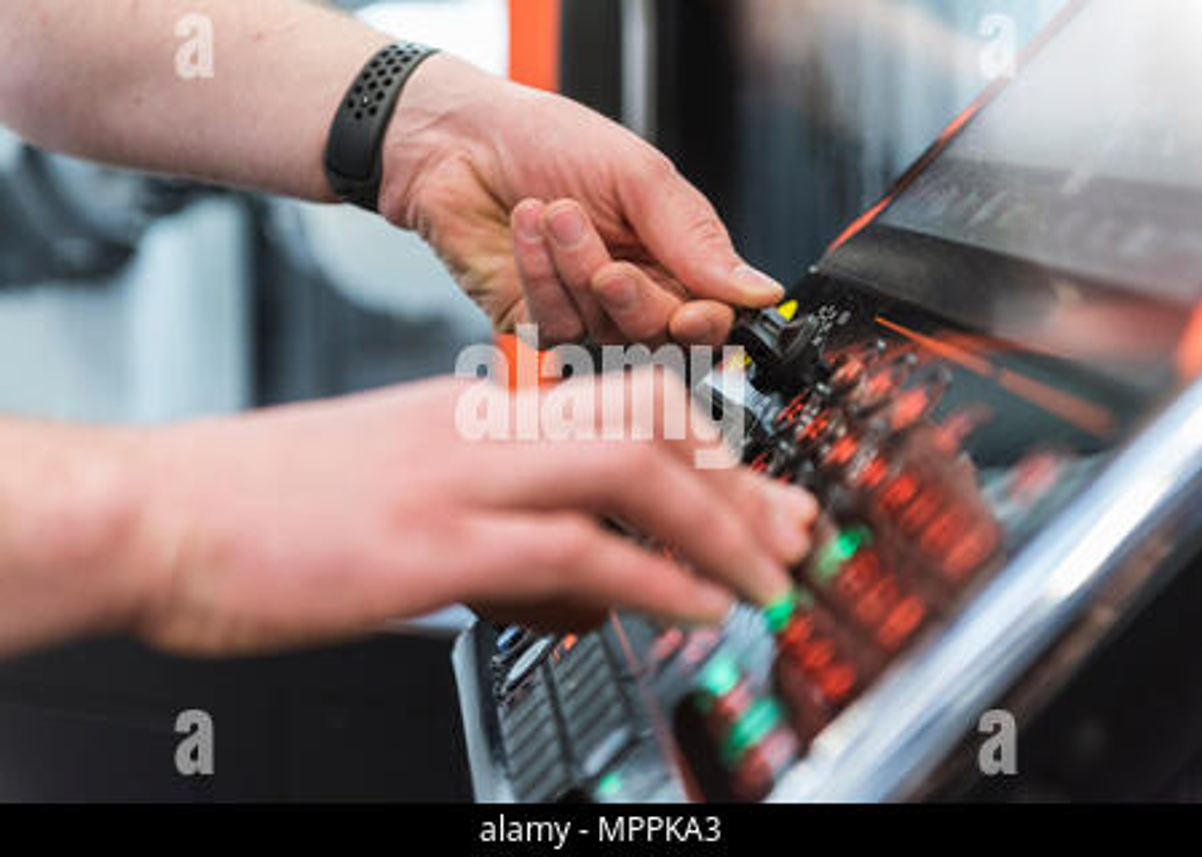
| the black wristwatch width | 1.9 centimetres |
| range to the black wristwatch | 61.7 centimetres |
